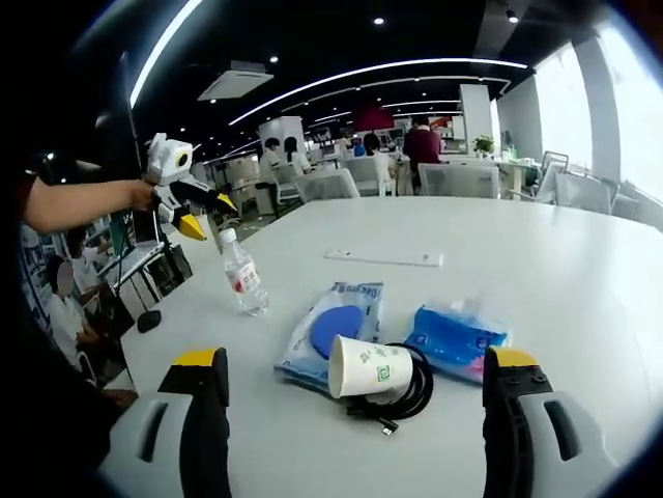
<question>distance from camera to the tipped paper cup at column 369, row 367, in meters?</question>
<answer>0.217 m.</answer>
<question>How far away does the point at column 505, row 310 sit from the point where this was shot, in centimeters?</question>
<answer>32.7 cm.</answer>
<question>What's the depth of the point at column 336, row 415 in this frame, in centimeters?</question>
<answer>23.1 cm.</answer>
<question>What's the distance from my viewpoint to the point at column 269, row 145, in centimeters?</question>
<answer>365.0 cm.</answer>
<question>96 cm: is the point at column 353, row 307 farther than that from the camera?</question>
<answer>Nope.</answer>
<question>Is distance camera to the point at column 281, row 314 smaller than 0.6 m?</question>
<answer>Yep.</answer>
